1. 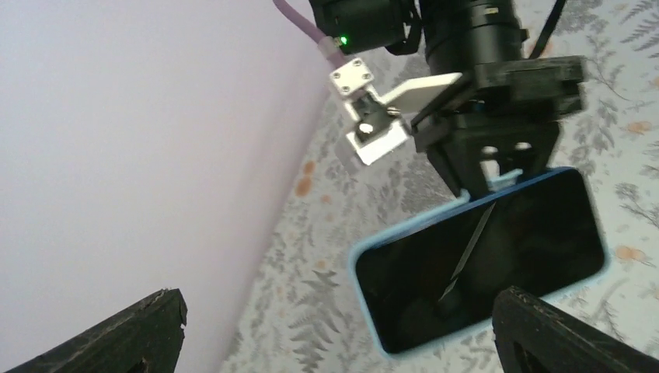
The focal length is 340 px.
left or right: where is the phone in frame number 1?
Right
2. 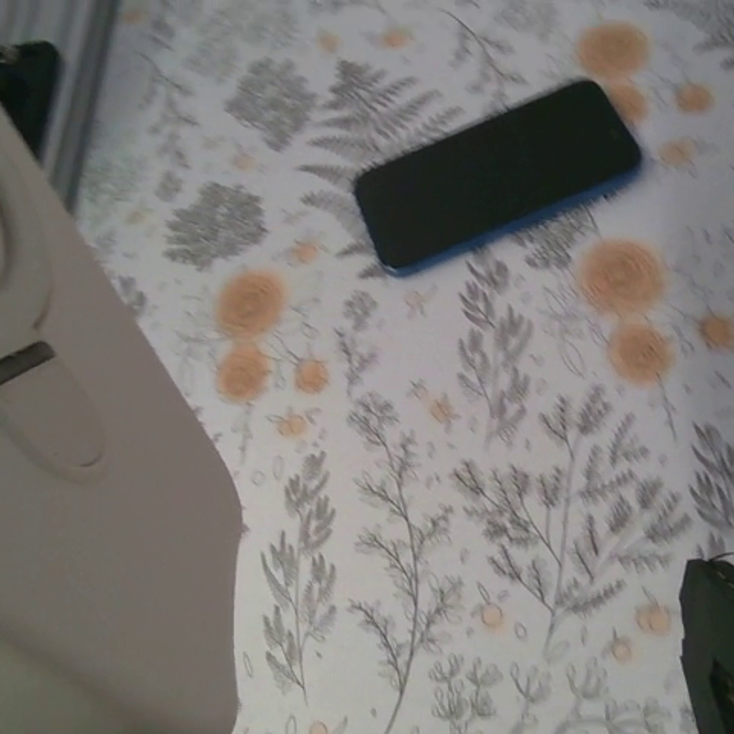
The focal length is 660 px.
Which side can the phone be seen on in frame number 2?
Right
